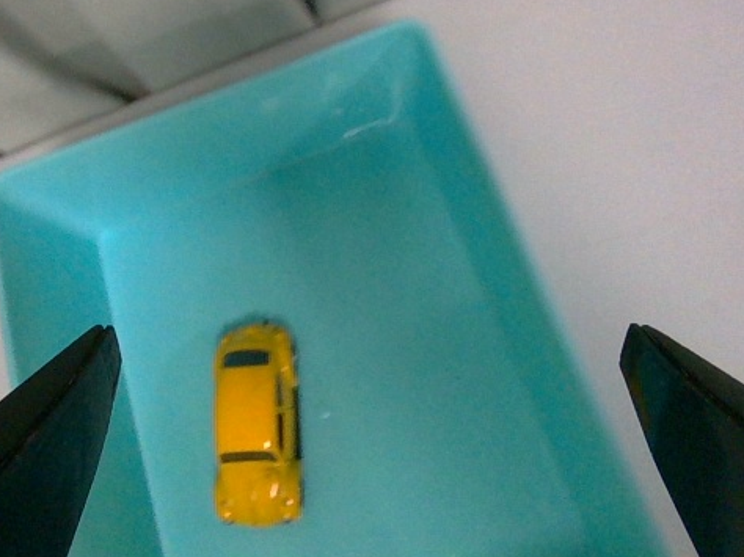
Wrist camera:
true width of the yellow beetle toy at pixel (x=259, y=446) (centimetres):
5
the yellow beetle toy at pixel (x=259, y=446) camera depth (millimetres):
315
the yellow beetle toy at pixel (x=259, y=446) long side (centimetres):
10
